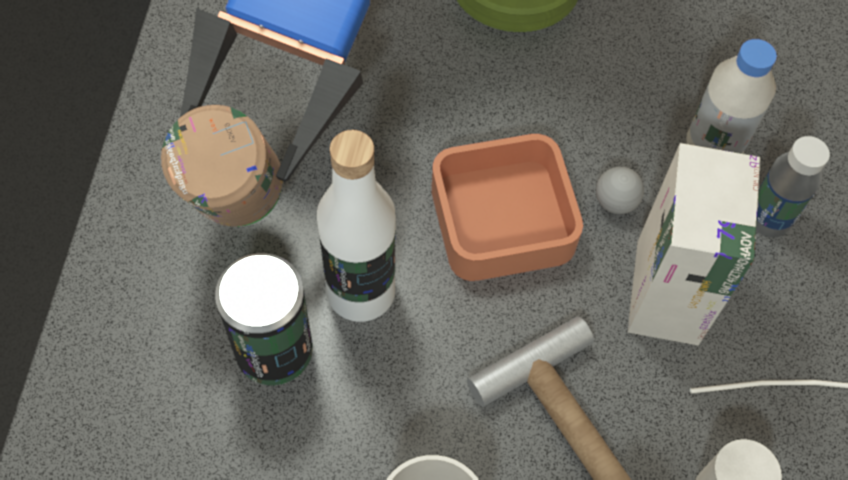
estimated depth of the can @ (265, 318) - 31.8 inches
less depth (the ball @ (619, 190) vs the jar @ (222, 165)) - The jar
depth at the box @ (695, 243) - 31.3 inches
